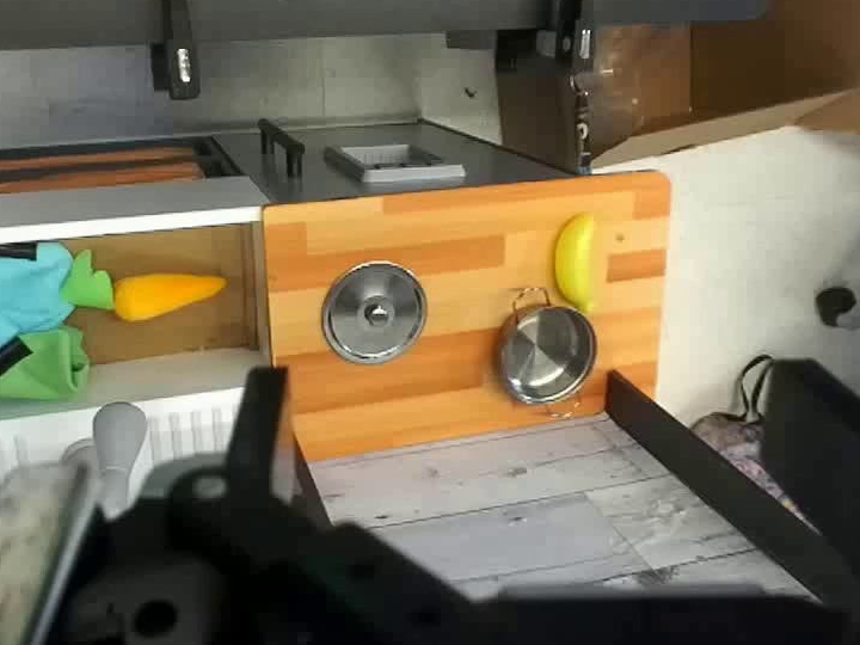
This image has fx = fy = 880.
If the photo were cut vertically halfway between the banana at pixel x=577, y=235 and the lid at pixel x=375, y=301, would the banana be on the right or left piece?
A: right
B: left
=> A
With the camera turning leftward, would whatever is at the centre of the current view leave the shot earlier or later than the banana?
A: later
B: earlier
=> A
